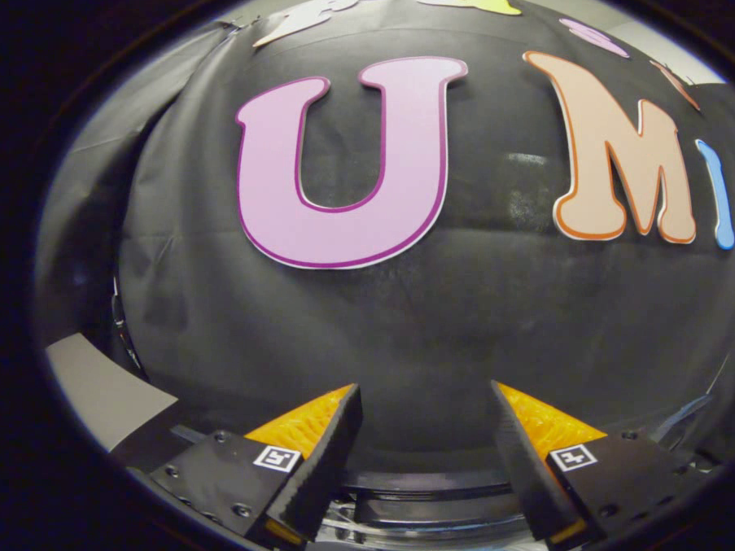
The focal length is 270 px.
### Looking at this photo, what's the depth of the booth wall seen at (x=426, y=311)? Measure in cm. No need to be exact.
~26 cm

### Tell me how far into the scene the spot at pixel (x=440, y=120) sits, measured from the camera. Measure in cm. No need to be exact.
~22 cm

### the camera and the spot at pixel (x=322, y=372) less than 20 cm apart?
nope

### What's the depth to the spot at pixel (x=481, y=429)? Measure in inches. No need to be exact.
~11 in

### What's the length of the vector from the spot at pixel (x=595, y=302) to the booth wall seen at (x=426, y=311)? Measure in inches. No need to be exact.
~8 in

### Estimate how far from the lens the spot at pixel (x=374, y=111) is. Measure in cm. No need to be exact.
~24 cm

